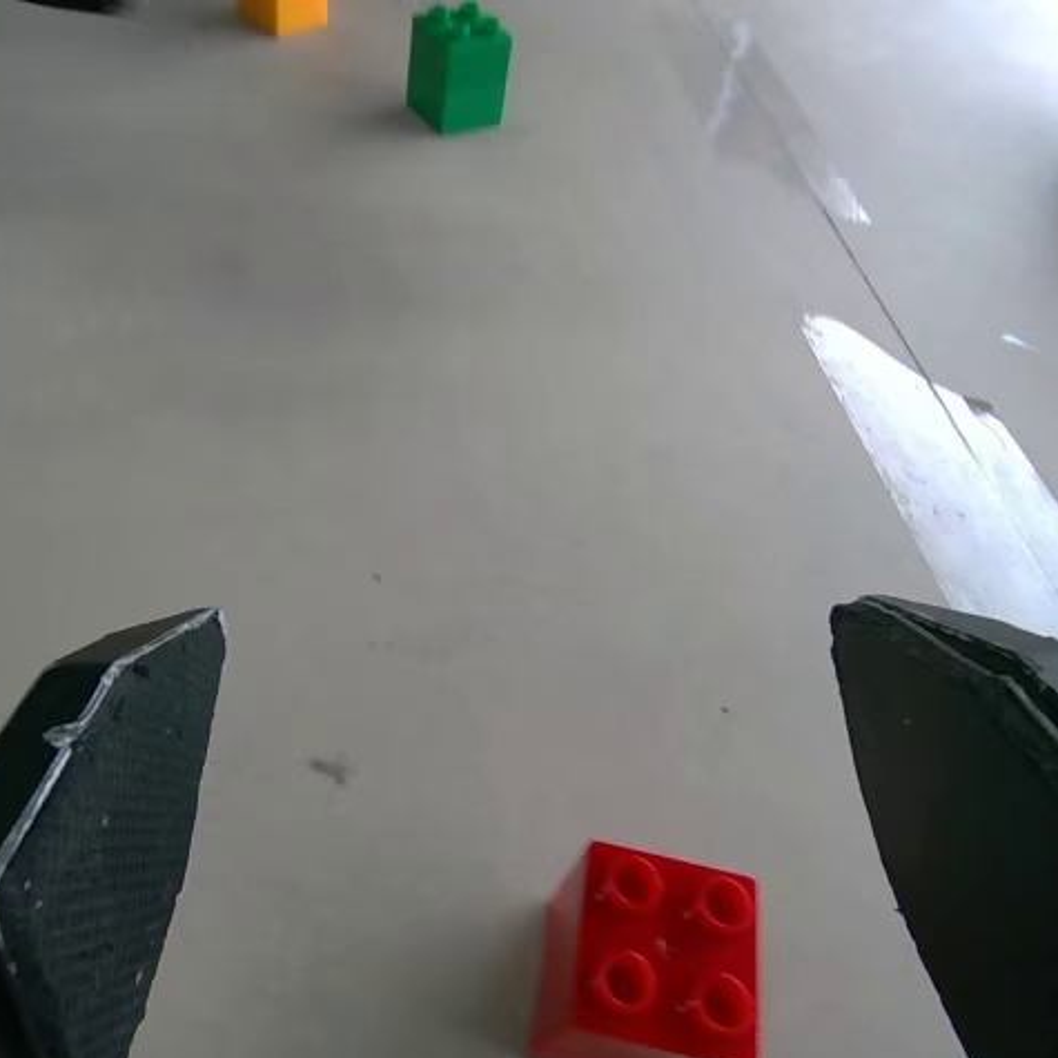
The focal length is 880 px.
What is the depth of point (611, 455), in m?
0.261
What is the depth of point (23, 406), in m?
0.247
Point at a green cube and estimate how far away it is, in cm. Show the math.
Pixel: (462, 45)
Edges: (411, 64), (507, 71)
Apparent size = √((507 − 411)² + (71 − 64)²) = 96 px
Physical size ≈ 4.0 cm
Distance = focal length × physical size ÷ apparent size = 880 × 4.0 ÷ 96 = 36.7 cm
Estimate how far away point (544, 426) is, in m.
0.265
